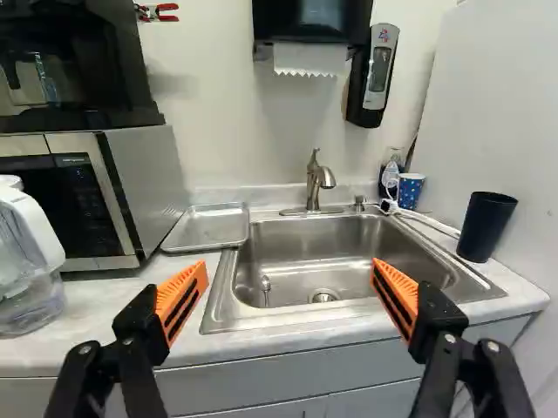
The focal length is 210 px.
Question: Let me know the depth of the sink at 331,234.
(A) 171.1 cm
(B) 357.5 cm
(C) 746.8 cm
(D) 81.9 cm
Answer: D

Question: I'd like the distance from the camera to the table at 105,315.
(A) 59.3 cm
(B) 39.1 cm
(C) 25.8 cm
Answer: B

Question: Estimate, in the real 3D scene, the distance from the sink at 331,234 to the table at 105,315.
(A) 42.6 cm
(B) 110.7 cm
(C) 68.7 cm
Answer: C

